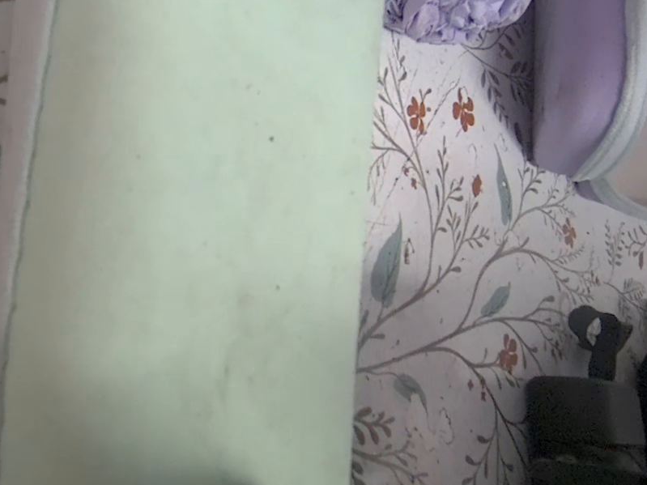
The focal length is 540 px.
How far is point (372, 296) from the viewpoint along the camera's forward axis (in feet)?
0.640

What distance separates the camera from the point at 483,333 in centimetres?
24.9

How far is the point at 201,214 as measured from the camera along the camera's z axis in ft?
0.292

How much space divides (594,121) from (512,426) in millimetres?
115

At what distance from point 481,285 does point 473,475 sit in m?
0.068

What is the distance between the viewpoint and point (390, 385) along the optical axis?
0.649ft

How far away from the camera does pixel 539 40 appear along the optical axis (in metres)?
0.283

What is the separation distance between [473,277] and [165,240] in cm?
18.1

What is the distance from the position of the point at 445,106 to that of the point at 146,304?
0.618 feet

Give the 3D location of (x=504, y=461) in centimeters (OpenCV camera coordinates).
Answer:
(6.5, 8.1, 25.3)

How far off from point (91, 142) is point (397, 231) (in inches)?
5.74

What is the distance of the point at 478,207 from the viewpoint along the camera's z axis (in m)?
0.257

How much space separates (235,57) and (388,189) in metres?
0.117

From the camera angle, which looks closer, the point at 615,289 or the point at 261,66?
the point at 261,66

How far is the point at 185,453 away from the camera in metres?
0.083

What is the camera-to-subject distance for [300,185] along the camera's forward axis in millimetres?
110

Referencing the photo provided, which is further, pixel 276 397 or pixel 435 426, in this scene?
pixel 435 426

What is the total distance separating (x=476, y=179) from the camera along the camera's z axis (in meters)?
0.258

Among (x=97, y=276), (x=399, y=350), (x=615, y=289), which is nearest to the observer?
(x=97, y=276)

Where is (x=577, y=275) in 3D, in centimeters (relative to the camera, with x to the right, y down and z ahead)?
(11.5, 1.5, 32.7)

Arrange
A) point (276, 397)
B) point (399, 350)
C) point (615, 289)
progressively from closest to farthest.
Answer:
point (276, 397) → point (399, 350) → point (615, 289)

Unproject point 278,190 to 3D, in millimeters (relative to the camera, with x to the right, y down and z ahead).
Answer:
(-9, -9, 105)

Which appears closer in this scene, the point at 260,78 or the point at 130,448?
the point at 130,448
